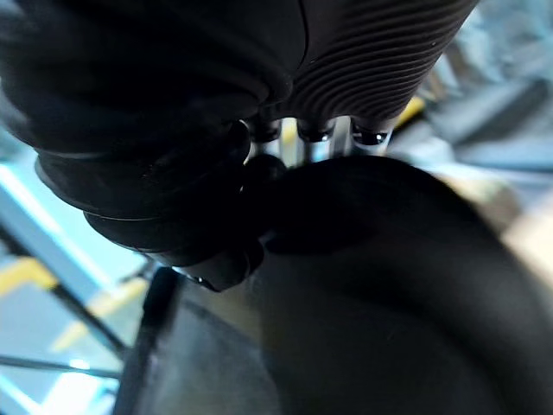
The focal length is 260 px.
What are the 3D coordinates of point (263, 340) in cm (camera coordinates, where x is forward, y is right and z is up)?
(11.8, -0.3, -5.5)

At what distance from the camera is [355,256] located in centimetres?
11.1

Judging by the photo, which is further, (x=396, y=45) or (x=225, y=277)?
(x=225, y=277)

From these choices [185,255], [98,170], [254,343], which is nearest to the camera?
[98,170]

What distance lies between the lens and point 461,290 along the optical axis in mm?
92

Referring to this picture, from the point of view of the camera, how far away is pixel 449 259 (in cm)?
9.7

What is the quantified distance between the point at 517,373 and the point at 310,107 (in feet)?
0.345

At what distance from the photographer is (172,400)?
0.115 meters

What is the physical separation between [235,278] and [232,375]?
51mm

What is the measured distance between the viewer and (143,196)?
0.206 feet

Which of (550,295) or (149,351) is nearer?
(550,295)

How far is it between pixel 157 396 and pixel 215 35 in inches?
5.55

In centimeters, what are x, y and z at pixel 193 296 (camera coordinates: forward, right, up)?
(13.5, -3.9, -4.1)

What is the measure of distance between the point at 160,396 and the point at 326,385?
0.075 metres

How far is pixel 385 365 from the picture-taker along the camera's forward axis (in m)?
0.093

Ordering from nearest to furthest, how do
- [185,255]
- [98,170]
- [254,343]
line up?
[98,170], [185,255], [254,343]

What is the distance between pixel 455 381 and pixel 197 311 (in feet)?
0.355

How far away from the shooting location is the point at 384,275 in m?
0.102

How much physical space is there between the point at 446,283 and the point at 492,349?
0.076 ft

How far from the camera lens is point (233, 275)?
9.5cm

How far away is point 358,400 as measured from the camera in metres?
0.093

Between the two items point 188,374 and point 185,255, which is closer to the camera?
point 185,255

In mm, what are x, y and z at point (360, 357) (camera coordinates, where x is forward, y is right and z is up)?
(99, 34, -53)
